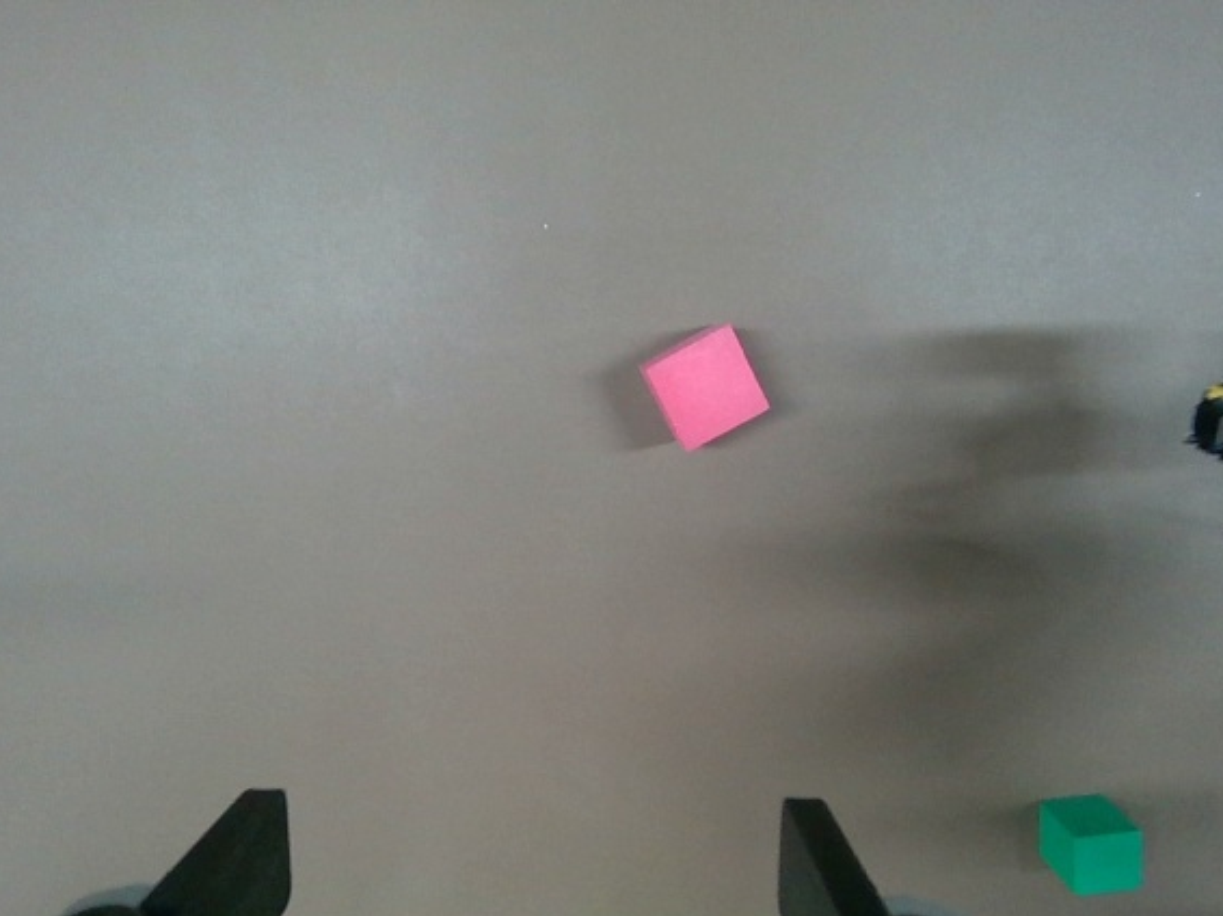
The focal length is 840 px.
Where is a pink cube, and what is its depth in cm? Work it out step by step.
Position in the image: (703, 383)
Edge pixels: (683, 341), (727, 430)
Apparent span = √((727 - 683)² + (430 - 341)²) = 99 px
Actual span ≈ 6.2 cm
Depth = focal length · actual span / apparent span = 840 · 6.2 / 99 = 52.6 cm
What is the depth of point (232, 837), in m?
0.130
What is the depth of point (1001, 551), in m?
0.609
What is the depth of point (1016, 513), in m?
0.602
